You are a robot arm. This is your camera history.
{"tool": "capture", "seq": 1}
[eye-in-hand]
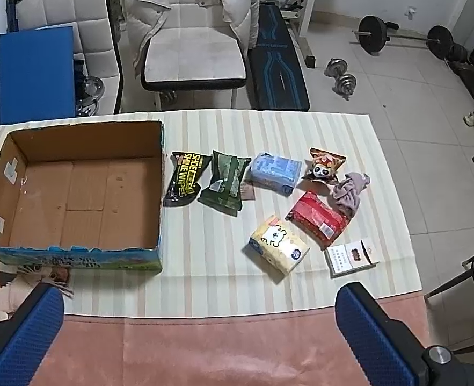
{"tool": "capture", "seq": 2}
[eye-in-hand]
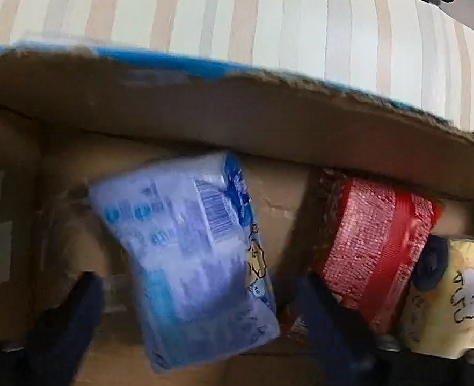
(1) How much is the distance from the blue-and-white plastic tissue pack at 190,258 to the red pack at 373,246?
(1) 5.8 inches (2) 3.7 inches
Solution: 2
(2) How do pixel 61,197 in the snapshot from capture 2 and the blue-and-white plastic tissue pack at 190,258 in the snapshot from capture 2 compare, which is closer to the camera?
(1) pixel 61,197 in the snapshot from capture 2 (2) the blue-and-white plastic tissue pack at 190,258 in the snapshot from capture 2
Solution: 2
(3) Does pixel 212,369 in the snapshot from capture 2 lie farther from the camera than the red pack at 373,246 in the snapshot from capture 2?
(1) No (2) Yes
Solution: 2
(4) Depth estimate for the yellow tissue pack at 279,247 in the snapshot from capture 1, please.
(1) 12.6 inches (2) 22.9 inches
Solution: 2
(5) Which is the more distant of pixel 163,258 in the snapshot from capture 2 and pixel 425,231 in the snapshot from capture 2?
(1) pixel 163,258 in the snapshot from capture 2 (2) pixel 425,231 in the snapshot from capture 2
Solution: 2
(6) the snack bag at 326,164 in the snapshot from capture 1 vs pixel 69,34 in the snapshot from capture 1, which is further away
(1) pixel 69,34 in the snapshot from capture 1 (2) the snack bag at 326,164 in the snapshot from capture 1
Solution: 1
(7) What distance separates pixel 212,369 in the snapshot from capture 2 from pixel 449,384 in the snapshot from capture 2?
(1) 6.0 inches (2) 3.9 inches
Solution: 1
